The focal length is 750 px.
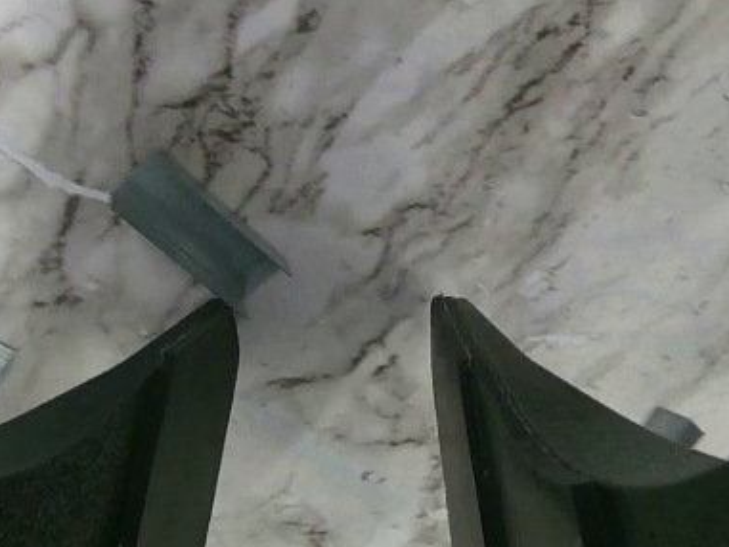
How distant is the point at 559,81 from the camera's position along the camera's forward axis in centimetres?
14.7

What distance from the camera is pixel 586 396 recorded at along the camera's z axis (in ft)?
0.310

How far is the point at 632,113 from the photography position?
0.506 feet

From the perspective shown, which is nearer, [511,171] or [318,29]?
[318,29]

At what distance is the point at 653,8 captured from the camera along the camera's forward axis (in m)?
0.144

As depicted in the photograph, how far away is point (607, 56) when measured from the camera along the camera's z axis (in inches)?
5.77

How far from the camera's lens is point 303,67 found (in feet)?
0.437

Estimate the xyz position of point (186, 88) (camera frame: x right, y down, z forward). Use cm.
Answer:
(-3.1, -3.2, 13.0)

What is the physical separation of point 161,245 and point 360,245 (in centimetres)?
3.9

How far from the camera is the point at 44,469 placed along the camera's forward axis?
0.069 meters

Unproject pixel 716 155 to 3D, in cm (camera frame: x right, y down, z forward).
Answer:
(7.8, -2.6, 16.4)

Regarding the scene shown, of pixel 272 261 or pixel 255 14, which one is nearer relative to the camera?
pixel 255 14

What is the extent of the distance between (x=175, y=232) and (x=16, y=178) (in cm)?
2.9

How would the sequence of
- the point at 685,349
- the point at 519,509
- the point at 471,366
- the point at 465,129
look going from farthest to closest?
the point at 685,349
the point at 465,129
the point at 471,366
the point at 519,509

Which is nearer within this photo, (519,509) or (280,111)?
(519,509)

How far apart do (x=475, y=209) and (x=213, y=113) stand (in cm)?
5.7

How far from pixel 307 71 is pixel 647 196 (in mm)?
82

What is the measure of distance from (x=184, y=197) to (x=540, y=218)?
0.245 feet

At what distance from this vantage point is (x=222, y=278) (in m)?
0.146

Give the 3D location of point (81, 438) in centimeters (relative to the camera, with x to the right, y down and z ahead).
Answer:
(-3.0, 1.7, 8.1)

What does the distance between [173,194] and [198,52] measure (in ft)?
0.085

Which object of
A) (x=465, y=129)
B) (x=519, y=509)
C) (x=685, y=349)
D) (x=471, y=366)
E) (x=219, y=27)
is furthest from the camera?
(x=685, y=349)

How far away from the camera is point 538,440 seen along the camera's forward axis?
0.079m
